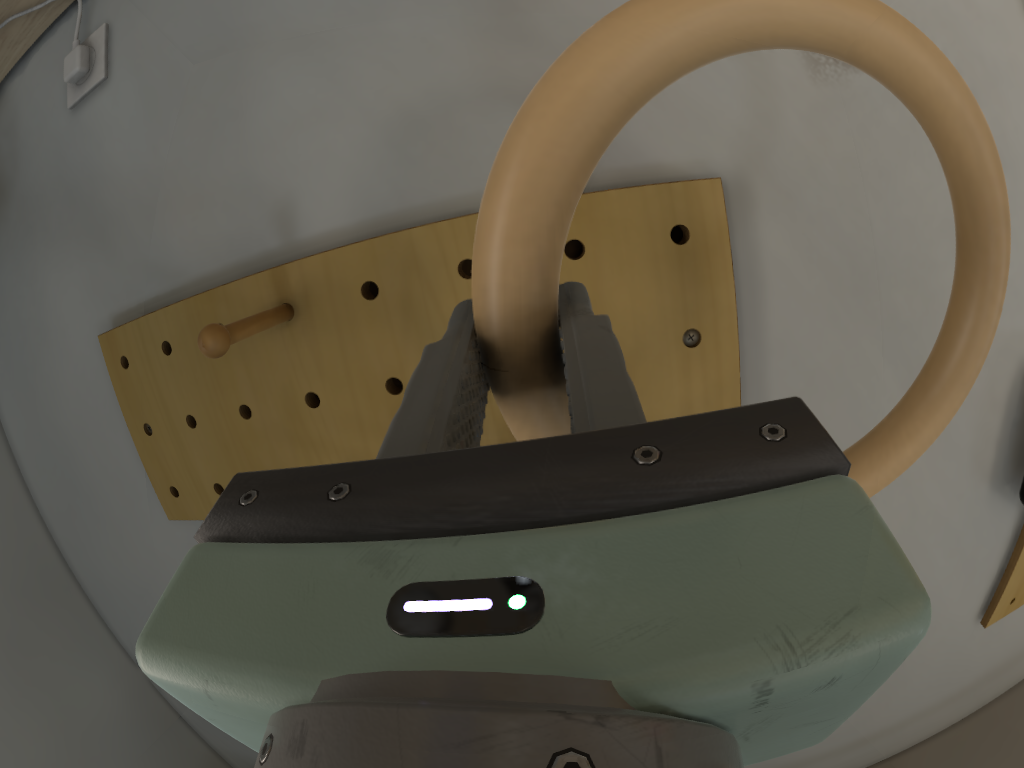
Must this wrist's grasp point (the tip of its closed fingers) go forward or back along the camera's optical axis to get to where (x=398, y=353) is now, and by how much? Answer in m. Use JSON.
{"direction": "forward", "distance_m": 0.184}

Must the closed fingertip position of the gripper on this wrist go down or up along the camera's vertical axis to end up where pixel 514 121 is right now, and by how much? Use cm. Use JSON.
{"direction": "up", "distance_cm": 4.9}

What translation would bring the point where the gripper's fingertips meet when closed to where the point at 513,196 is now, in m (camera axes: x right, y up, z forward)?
(-0.004, 0.026, -0.062)

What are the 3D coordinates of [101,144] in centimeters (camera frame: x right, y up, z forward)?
(-47.1, 27.5, 34.5)

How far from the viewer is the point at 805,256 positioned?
0.342 meters

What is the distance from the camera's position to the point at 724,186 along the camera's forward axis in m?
0.332

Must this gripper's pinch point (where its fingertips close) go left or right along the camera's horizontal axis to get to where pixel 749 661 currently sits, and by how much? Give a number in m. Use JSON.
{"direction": "right", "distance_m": 0.019}

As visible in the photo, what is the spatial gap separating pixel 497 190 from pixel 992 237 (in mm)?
195

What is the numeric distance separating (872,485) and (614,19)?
21.5 centimetres

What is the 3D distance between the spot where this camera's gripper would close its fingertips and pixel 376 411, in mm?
239

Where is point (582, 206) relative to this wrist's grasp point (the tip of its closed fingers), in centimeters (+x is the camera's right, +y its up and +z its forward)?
(4.6, 10.2, 13.7)

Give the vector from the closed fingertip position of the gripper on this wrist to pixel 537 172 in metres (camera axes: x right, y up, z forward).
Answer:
(0.002, 0.031, -0.066)

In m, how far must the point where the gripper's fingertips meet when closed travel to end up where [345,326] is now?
0.228

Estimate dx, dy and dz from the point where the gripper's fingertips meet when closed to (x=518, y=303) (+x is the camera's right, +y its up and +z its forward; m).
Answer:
(-0.003, -0.002, -0.046)

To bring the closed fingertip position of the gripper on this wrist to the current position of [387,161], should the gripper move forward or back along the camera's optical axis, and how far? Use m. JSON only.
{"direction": "forward", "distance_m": 0.163}

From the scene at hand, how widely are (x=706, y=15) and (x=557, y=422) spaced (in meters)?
0.135

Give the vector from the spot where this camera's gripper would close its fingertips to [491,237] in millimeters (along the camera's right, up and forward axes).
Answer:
(-11, 16, -54)

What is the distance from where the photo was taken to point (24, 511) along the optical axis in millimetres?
522

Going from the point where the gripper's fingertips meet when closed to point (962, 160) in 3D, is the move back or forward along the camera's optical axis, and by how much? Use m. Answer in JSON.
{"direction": "back", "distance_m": 0.082}

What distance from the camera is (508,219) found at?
125 millimetres
